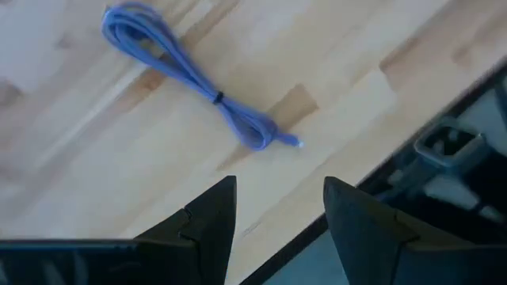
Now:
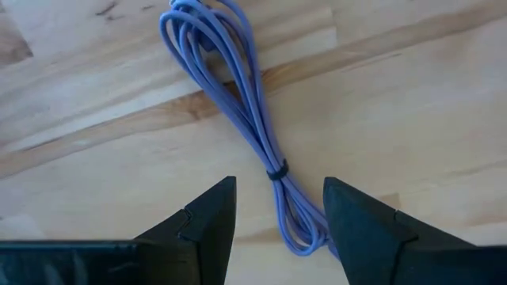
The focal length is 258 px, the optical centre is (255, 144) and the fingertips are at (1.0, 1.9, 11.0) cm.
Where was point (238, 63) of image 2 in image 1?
[162, 39]
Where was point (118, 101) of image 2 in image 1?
[94, 102]
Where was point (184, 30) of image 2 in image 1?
[119, 31]
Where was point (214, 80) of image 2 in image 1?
[152, 57]
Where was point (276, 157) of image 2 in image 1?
[212, 89]
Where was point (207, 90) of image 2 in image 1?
[152, 64]
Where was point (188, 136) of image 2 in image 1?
[151, 104]
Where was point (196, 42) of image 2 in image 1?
[129, 36]
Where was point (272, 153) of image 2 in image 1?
[209, 87]
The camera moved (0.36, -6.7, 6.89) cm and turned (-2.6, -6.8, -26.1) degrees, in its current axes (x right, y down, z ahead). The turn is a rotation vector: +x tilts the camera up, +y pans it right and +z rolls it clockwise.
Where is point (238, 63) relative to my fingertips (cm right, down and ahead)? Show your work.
Match in image 1: (162, 39)
Lens distortion: small
With the camera's turn undone = (162, 39) rotated by (2.6, 6.8, 26.1) degrees = (250, 4)
Parallax in y = 4 - 63 = -59 px
Pixels from centre = 4 - 144 = -140 px
Depth = (focal length * move down - pixels from centre * move ahead) / parallax = (258 * (-6.7) - (-140) * 6.89) / (-59) = (-1728.6 - (-964.6)) / (-59) = -764 / (-59) = 12.9 cm
Right of the camera = (x - centre x) * depth / focal length = (238 - 255) * 12.9 / 258 = -0.9 cm
Down from the camera = (y - centre y) * depth / focal length = (63 - 144) * 12.9 / 258 = -4.1 cm
From the fingertips = (right, down, depth) - fingertips = (-0.9, -4.1, 12.9) - (1.0, 1.9, 11.0) = (-1.9, -6.0, 1.9) cm
Between the fingers? no
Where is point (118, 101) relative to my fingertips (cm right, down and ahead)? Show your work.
Match in image 1: (94, 102)
Lens distortion: small
With the camera's turn undone = (94, 102) rotated by (2.6, 6.8, 26.1) degrees = (166, 36)
Parallax in y = 36 - 101 = -65 px
Pixels from centre = 36 - 144 = -108 px
Depth = (focal length * move down - pixels from centre * move ahead) / parallax = (258 * (-6.7) - (-108) * 6.89) / (-65) = (-1728.6 - (-744.12)) / (-65) = -984.48 / (-65) = 15.1 cm
Right of the camera = (x - centre x) * depth / focal length = (118 - 255) * 15.1 / 258 = -8.0 cm
Down from the camera = (y - centre y) * depth / focal length = (101 - 144) * 15.1 / 258 = -2.5 cm
From the fingertips = (right, down, depth) - fingertips = (-8.0, -2.5, 15.1) - (1.0, 1.9, 11.0) = (-9.0, -4.4, 4.1) cm
Between the fingers? no
